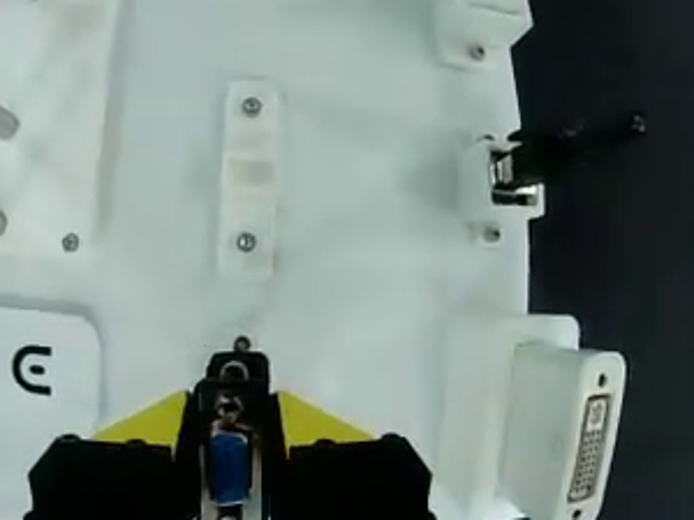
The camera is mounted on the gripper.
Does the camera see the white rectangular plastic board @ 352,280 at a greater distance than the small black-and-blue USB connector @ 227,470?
yes

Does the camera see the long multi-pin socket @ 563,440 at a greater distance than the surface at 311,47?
no

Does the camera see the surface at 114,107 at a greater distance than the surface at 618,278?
no

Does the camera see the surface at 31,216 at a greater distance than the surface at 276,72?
no

